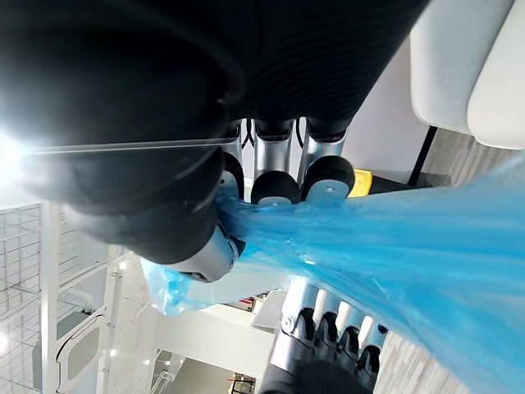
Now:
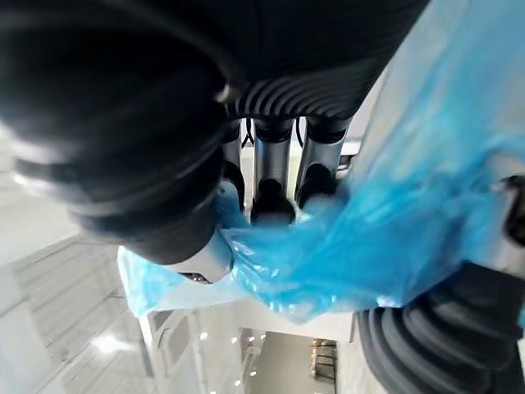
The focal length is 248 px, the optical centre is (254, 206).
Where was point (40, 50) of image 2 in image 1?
on the gripper
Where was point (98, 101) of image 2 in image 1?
on the gripper
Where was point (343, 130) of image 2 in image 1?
on the gripper
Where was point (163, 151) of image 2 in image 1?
on the gripper
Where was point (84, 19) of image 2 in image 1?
on the gripper
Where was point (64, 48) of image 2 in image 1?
on the gripper
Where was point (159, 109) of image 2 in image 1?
on the gripper
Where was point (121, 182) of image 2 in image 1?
on the gripper
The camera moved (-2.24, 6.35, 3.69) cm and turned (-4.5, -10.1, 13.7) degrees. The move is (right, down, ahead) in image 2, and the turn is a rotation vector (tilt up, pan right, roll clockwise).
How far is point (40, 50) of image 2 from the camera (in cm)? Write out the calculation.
In image 1: it moves with the camera, so can't triangulate
Estimated depth ≈ 3.4 cm
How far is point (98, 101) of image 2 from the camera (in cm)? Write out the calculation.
In image 1: it moves with the camera, so can't triangulate
Estimated depth ≈ 3.8 cm
